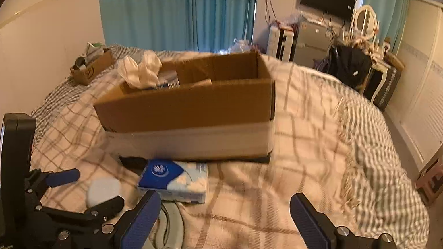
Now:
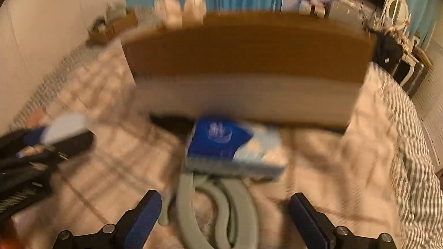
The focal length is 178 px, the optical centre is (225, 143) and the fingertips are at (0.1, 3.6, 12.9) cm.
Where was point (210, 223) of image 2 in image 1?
[155, 232]
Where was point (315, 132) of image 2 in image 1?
[236, 164]
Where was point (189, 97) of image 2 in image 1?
[142, 145]
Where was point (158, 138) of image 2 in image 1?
[125, 175]
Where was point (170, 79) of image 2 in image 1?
[127, 133]
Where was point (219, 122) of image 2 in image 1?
[161, 164]
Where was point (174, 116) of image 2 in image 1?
[136, 157]
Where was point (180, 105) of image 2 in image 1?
[137, 152]
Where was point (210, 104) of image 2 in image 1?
[157, 150]
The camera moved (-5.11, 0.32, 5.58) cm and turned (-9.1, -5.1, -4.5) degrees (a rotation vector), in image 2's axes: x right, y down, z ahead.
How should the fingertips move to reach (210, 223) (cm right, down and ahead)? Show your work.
Match in image 1: (155, 232)
Lens distortion: too large to triangulate
Depth: about 11.2 cm
Right of the camera: about -1.1 cm
Down from the camera: about 5.4 cm
From the fingertips = (right, down, depth) - fingertips = (-1.1, 5.4, 11.2) - (0.1, 3.6, 12.9) = (-1.2, 1.8, -1.7) cm
Between the fingers? maybe
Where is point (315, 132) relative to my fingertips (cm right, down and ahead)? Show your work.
Match in image 1: (236, 164)
Lens distortion: too large to triangulate
Depth: about 15.0 cm
Right of the camera: about 8.3 cm
Down from the camera: about -1.0 cm
From the fingertips = (right, down, depth) - fingertips = (8.3, -1.0, 15.0) - (0.1, 3.6, 12.9) = (8.2, -4.6, 2.1) cm
Between the fingers? no
